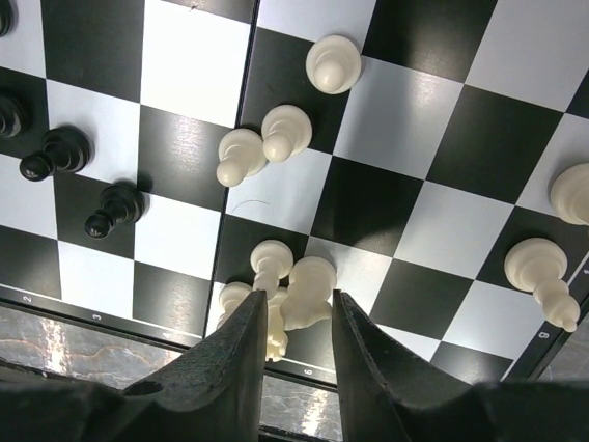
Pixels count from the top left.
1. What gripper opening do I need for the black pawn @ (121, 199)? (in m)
Roughly 0.014 metres
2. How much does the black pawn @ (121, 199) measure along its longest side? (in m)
Roughly 0.022 metres
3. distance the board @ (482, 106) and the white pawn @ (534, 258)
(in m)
Roughly 0.054 metres
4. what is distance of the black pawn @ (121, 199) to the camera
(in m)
Roughly 0.156 metres
